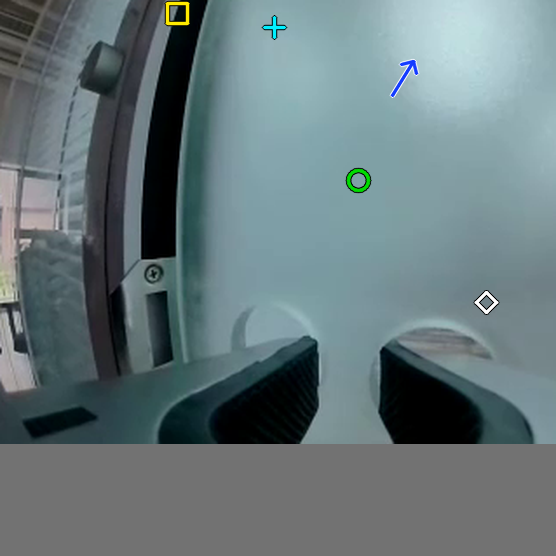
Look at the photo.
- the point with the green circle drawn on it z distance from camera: 12.4 centimeters.
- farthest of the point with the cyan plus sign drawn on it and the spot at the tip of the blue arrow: The point with the cyan plus sign drawn on it.
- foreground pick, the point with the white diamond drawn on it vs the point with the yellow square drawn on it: The point with the white diamond drawn on it.
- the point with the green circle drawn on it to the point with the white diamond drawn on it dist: 9.0 centimeters.
